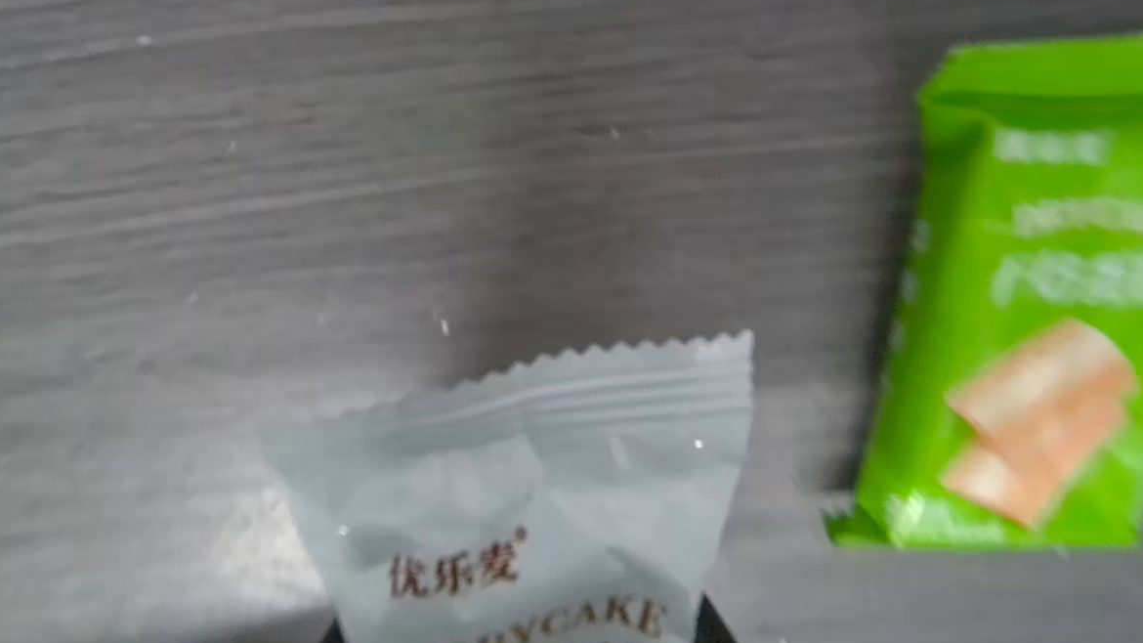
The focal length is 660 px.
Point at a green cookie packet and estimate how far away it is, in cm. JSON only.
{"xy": [1078, 228], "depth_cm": 9.6}
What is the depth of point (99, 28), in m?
0.107
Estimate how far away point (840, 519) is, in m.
0.122
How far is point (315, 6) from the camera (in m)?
0.106
